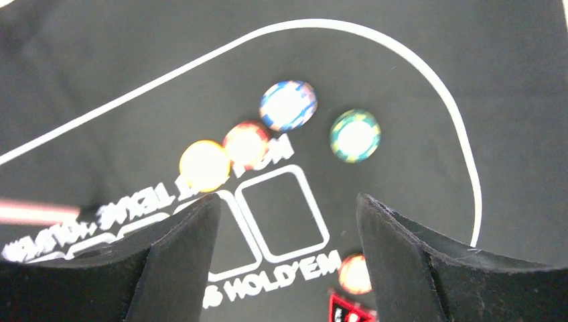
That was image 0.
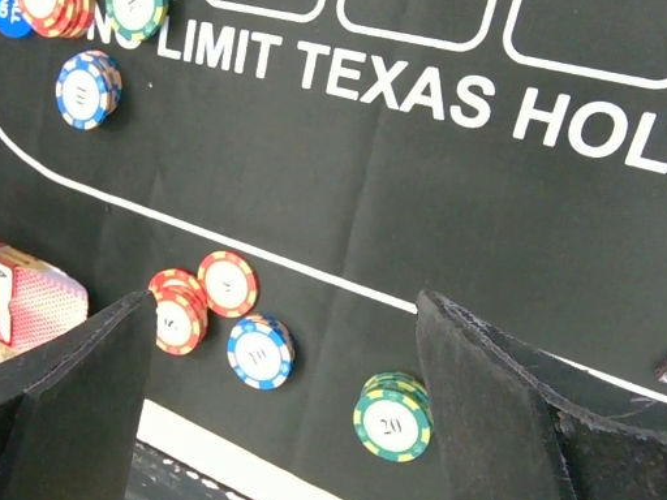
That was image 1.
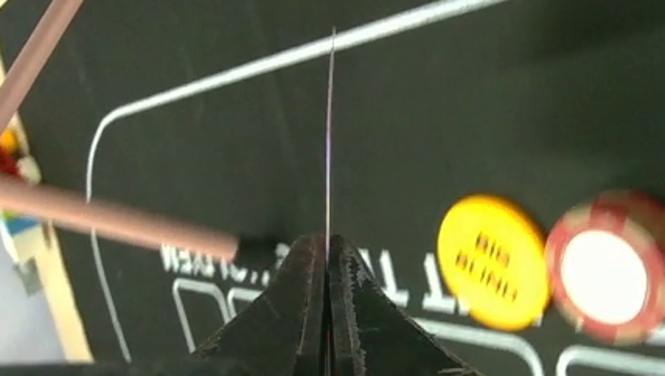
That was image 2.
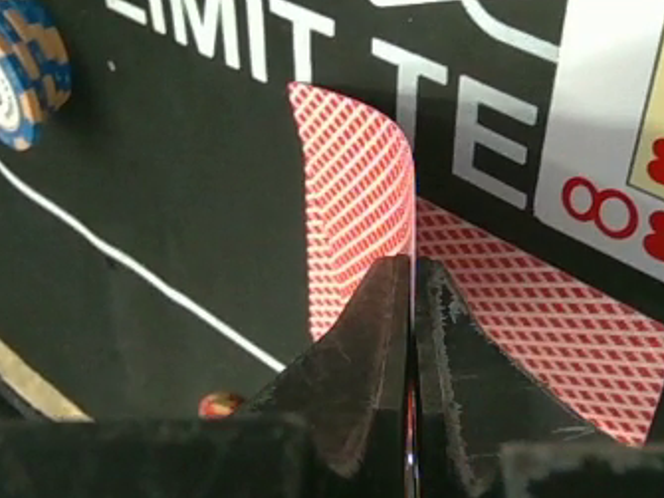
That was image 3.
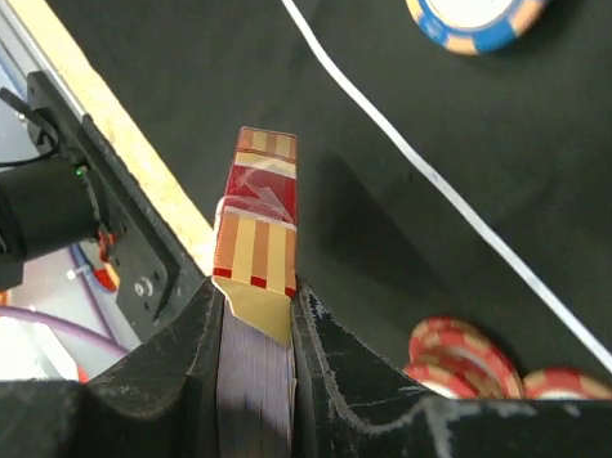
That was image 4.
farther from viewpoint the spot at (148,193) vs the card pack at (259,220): the spot at (148,193)
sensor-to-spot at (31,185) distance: 35 cm
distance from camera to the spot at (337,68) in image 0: 26 cm
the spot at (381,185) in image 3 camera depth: 17 cm
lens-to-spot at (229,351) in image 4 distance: 12 cm
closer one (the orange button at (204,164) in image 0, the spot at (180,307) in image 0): the spot at (180,307) in image 0
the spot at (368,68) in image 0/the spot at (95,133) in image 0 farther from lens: the spot at (95,133) in image 0
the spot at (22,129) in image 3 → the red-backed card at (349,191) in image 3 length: 11 cm
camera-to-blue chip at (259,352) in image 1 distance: 32 cm
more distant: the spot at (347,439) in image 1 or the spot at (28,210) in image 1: the spot at (28,210) in image 1
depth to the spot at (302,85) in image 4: 22 cm
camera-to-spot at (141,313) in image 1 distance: 13 cm
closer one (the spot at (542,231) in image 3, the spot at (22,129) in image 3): the spot at (542,231) in image 3
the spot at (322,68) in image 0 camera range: 26 cm
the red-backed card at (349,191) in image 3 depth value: 18 cm
